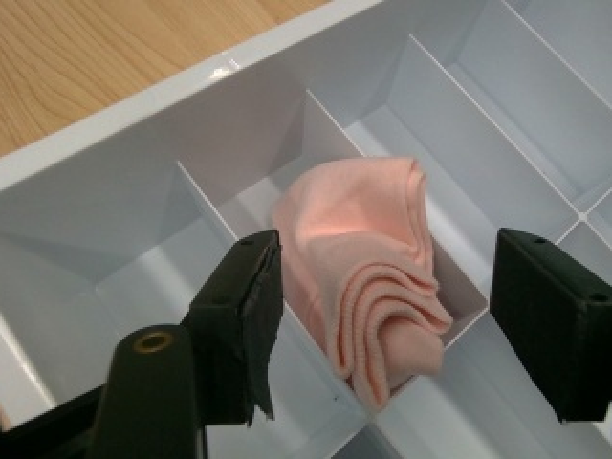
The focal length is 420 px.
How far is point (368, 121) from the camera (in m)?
0.228
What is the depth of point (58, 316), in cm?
13.1
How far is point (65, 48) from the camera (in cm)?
21.6
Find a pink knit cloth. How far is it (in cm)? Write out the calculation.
Location: (349, 215)
Edge pixels: (342, 162), (385, 404)
Size in the image = √((385 − 342)² + (404 − 162)²) = 246 px
True size ≈ 8.6 cm
Depth = focal length × true size ÷ size in the image = 420 × 8.6 ÷ 246 = 14.7 cm
